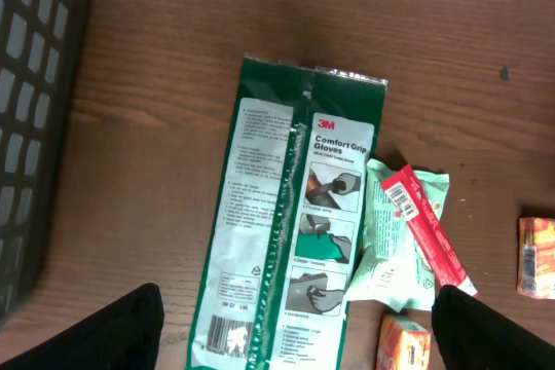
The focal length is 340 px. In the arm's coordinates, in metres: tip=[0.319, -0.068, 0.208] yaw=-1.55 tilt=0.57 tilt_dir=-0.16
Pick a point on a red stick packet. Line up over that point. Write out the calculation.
Red stick packet: at (403, 189)
Where the gripper would land: (267, 247)
Error right in the image ≈ 0.114 m
Error up in the image ≈ 0.051 m
Image right, in the arm's axes = (cos(yaw), sin(yaw)) = (cos(-1.55), sin(-1.55)) = (0.021, -1.000)
Image up, in the arm's axes = (-sin(yaw), cos(yaw)) = (1.000, 0.021)
Move = error right × image right + error up × image up = 0.114 × (0.021, -1.000) + 0.051 × (1.000, 0.021) = (0.053, -0.113) m
Goal = tip + move = (0.319, -0.068) + (0.053, -0.113) = (0.372, -0.181) m
Length of the move = √(0.053² + (-0.113)²) = 0.125 m
Lined up already (within 0.02 m)? 0.125 ≥ 0.02, so no
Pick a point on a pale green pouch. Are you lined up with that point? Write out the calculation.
Pale green pouch: at (394, 276)
Where the gripper would land: (267, 247)
Error right in the image ≈ 0.108 m
Error up in the image ≈ -0.023 m
Image right, in the arm's axes = (cos(yaw), sin(yaw)) = (cos(-1.55), sin(-1.55)) = (0.021, -1.000)
Image up, in the arm's axes = (-sin(yaw), cos(yaw)) = (1.000, 0.021)
Move = error right × image right + error up × image up = 0.108 × (0.021, -1.000) + (-0.023) × (1.000, 0.021) = (-0.021, -0.108) m
Goal = tip + move = (0.319, -0.068) + (-0.021, -0.108) = (0.298, -0.176) m
Length of the move = √((-0.021)² + (-0.108)²) = 0.110 m
Lined up (within 0.02 m)? 0.110 ≥ 0.02, so no
